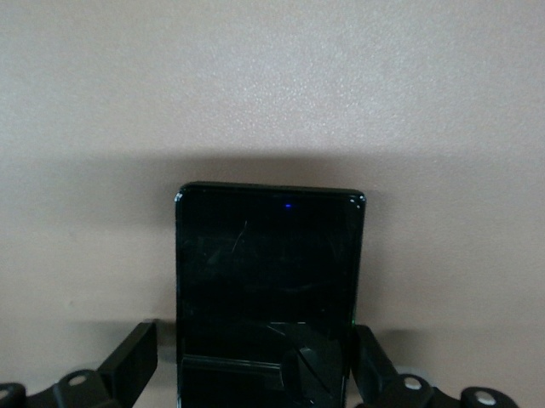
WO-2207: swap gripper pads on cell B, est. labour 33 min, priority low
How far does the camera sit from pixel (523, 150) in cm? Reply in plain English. Relative to the camera, pixel (523, 150) sits at a depth of 11.9 cm.
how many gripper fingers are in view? There are two gripper fingers in view.
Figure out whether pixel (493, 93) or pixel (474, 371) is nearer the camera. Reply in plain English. Weighing pixel (474, 371) against pixel (493, 93) for camera distance, the nearer is pixel (493, 93).
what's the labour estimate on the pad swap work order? 33 min
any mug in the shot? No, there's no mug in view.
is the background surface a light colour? Yes, it's a pale beige-grey.
